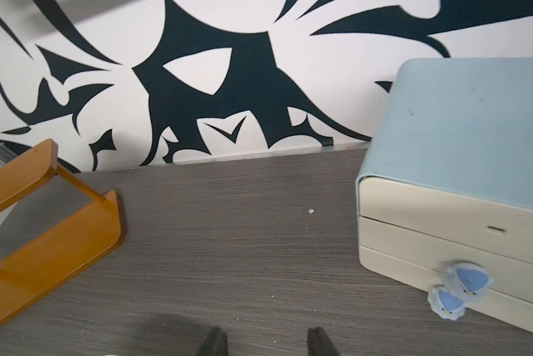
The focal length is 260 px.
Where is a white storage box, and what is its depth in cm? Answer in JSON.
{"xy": [507, 177], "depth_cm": 15.7}
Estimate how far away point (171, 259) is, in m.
0.393
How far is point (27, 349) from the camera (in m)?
0.372
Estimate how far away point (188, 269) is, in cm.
37.4
